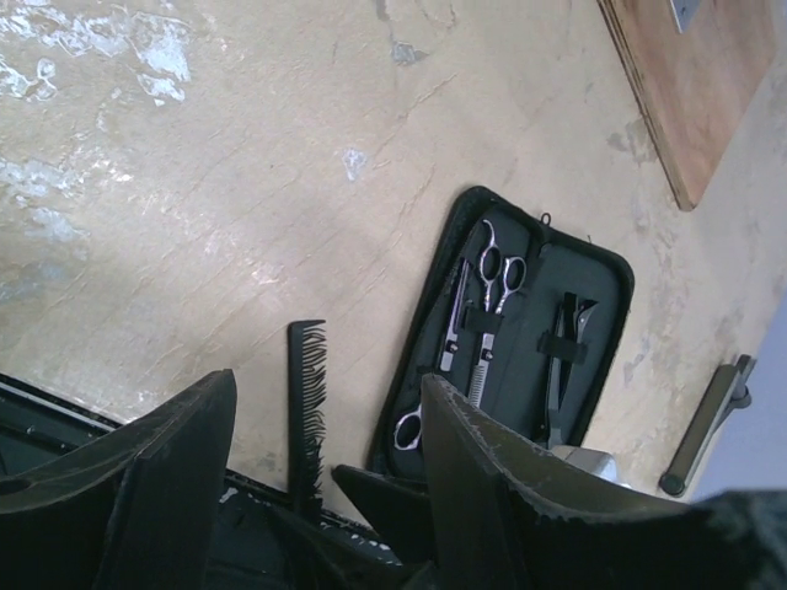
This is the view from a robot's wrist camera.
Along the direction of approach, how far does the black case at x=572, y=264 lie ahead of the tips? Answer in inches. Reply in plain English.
The approach depth from the fingertips to the black case at x=572, y=264 is about 8.4 in.
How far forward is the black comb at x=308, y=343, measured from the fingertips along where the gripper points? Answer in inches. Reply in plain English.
The along-axis distance from the fingertips to the black comb at x=308, y=343 works out to 4.0 in.
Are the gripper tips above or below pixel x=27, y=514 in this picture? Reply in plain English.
The gripper tips appear above pixel x=27, y=514 in the picture.
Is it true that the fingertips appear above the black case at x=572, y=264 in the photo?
No.
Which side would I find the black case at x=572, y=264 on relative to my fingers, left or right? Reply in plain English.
To bring the tool in line with the black case at x=572, y=264, nudge it right.
